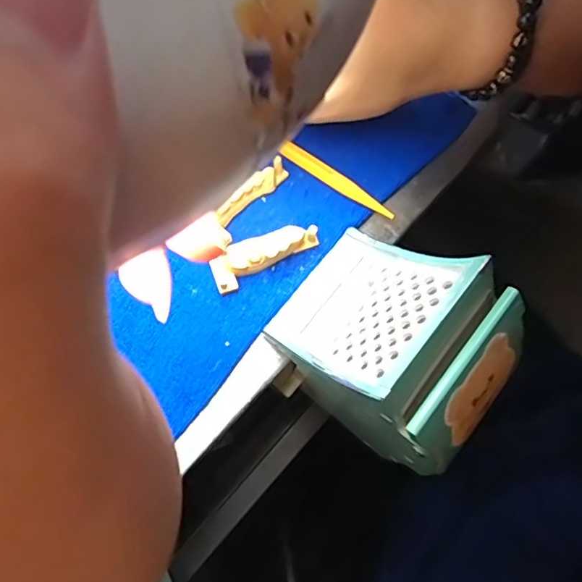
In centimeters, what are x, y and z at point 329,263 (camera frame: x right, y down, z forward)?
(2.0, -1.5, 28.0)

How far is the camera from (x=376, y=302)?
0.832 feet

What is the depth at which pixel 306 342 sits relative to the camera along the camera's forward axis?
0.846ft

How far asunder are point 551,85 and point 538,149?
0.032 m

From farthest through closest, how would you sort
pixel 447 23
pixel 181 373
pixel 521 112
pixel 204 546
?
pixel 204 546 > pixel 521 112 > pixel 181 373 > pixel 447 23

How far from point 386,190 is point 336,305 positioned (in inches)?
3.07

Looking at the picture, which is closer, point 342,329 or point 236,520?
point 342,329

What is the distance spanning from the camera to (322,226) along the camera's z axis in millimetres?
289

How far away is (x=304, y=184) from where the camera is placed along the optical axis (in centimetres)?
29.4

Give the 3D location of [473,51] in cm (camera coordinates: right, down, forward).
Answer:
(8.1, -10.8, 23.7)

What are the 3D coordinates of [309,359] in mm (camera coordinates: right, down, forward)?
(8, 31, 247)

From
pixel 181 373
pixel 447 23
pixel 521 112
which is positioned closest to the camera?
pixel 447 23

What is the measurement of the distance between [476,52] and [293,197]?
0.113 meters

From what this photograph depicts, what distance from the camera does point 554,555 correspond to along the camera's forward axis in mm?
351

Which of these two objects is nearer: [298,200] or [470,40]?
[470,40]

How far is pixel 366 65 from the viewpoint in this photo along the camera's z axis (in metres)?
0.225

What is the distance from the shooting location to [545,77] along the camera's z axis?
0.270 metres

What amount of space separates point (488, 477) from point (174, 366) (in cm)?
29.1

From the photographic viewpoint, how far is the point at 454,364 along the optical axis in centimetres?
21.9

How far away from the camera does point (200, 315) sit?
0.273 metres

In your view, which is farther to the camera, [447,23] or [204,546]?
[204,546]

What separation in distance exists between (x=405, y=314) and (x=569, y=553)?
22.2cm

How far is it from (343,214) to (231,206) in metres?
0.063
